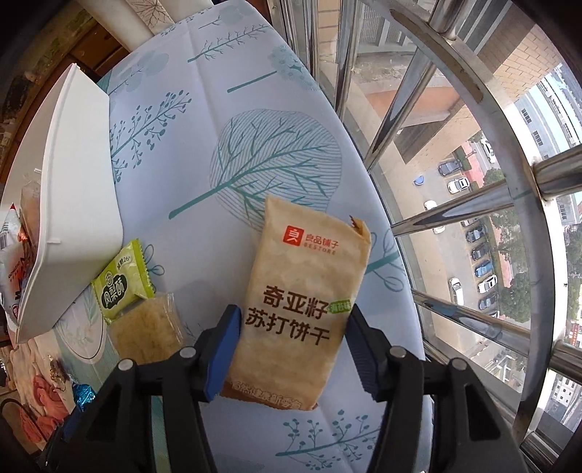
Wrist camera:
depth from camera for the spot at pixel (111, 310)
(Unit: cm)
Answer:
13.3
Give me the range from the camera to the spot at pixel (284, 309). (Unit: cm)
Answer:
11.1
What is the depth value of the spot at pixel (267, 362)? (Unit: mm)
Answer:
111
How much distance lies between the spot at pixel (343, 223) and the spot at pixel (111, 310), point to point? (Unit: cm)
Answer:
18.6
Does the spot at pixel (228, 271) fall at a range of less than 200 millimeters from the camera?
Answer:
yes
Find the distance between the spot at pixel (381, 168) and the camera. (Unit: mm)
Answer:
470
